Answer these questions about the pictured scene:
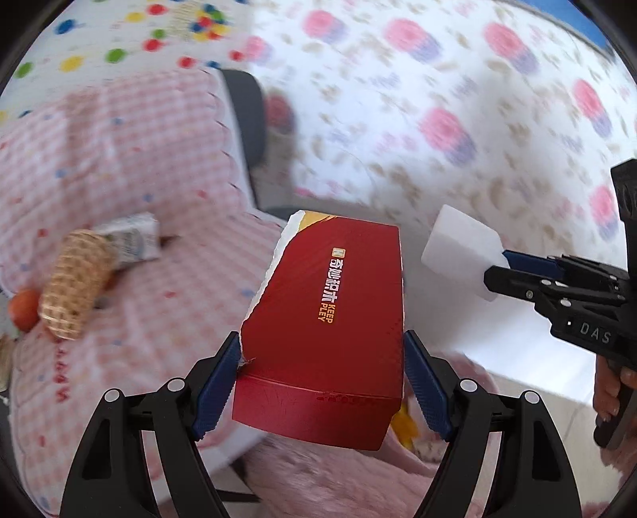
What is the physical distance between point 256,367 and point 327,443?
0.164ft

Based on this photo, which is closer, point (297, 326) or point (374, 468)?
point (297, 326)

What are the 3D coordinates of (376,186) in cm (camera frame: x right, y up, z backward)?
(15.0, 22.9, -62.3)

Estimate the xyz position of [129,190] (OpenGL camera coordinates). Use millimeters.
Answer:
(-326, 139, -307)

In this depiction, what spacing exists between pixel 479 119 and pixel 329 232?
0.538 m

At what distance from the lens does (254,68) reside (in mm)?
589

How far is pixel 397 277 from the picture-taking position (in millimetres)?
137

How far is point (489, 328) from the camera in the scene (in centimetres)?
62.7

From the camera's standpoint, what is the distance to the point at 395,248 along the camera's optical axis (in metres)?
0.154

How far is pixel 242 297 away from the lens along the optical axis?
0.275 meters

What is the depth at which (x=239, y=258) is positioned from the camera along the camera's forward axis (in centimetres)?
34.9

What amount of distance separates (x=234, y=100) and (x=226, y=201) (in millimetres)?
226

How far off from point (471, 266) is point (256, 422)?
0.166 meters

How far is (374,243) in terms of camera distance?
156 millimetres

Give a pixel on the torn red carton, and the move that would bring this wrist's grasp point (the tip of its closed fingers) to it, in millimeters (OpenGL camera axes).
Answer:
(322, 330), offset (1, 7, 17)

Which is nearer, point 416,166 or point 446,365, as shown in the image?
point 446,365

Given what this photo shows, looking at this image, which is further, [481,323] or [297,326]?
[481,323]

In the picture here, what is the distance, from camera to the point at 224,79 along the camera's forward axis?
376mm
